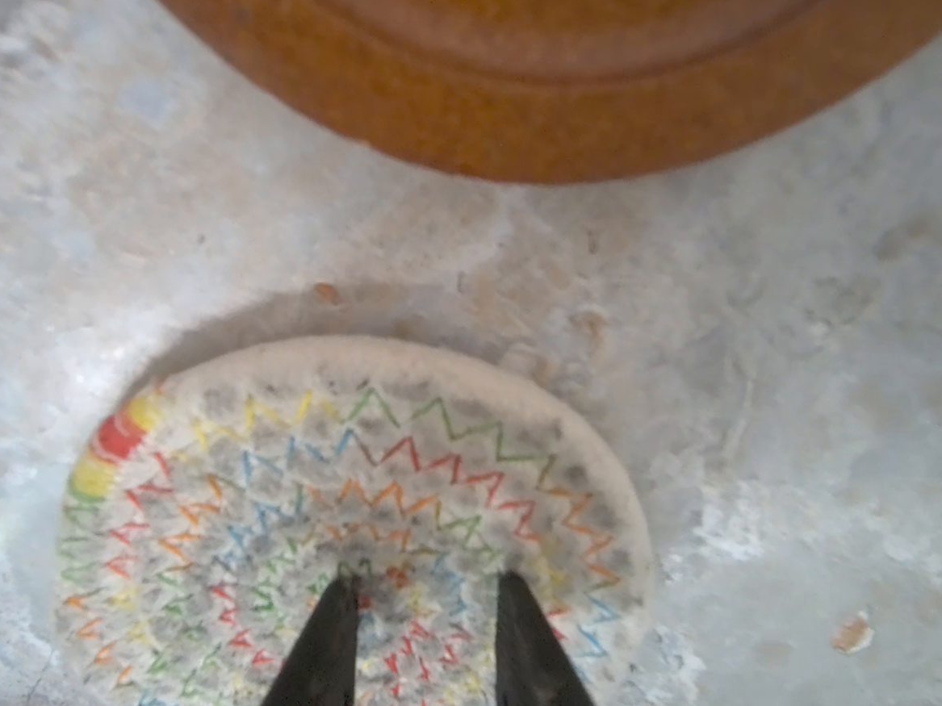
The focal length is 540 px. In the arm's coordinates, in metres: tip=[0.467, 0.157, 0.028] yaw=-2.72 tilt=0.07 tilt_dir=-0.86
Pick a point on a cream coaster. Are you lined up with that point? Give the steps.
Cream coaster: at (355, 499)
Where the gripper would land: (406, 611)
Offset right in the picture ≈ -0.008 m
Offset up in the picture ≈ 0.024 m
Picture right, in the arm's axes = (cos(yaw), sin(yaw)) = (cos(-2.72), sin(-2.72)) = (-0.912, -0.409)
Picture up, in the arm's axes = (-sin(yaw), cos(yaw)) = (0.409, -0.912)
Move = offset right * picture right + offset up * picture up = -0.008 * (-0.912, -0.409) + 0.024 * (0.409, -0.912) = (0.017, -0.019) m
Target = tip + move = (0.467, 0.157) + (0.017, -0.019) = (0.484, 0.138) m
Distance to move = sqrt(0.017^2 + (-0.019)^2) = 0.025 m
Lined up (within 0.02 m)? 0.025 >= 0.02, so no
